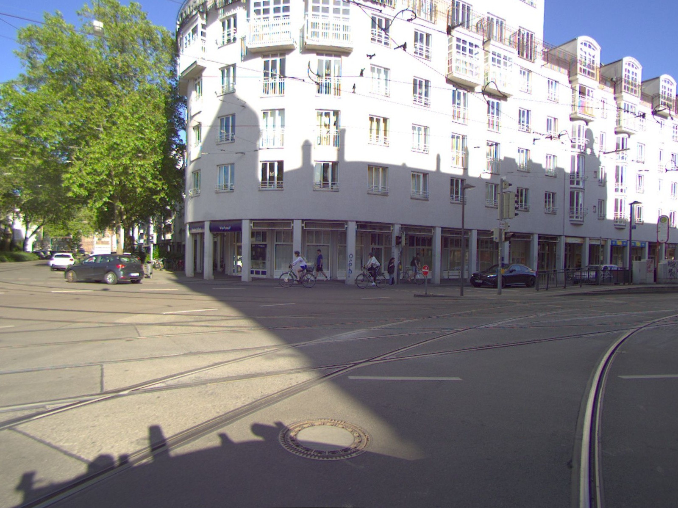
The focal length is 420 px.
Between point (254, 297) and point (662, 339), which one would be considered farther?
point (254, 297)

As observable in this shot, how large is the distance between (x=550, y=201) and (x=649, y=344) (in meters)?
29.7

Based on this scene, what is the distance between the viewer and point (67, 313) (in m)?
7.11

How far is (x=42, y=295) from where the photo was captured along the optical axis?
9.91m

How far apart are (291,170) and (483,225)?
14.0 m

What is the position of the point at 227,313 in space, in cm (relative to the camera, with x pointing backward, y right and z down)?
(-803, -218, 112)

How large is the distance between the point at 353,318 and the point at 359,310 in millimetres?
1404

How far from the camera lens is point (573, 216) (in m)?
34.5

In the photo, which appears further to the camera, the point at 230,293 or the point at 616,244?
the point at 616,244

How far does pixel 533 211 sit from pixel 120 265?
2805 cm

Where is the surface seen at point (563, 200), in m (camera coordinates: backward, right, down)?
(-33.97, 17.72, -4.11)

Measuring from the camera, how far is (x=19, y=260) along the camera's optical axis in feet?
204

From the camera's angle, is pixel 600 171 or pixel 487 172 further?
pixel 600 171

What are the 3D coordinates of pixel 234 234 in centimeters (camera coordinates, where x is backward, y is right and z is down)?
(-2817, -717, -128)

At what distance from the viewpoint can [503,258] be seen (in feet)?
98.9

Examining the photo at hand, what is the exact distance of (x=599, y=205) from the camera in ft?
121

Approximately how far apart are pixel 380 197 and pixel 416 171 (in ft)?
10.9

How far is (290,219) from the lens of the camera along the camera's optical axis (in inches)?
910

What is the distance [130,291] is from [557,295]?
15.3m

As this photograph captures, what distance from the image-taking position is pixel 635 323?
895cm

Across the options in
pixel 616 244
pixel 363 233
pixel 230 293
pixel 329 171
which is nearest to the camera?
pixel 230 293

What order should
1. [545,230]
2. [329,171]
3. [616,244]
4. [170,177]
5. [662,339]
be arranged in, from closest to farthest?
[662,339] < [329,171] < [545,230] < [170,177] < [616,244]

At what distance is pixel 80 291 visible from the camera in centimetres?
1136
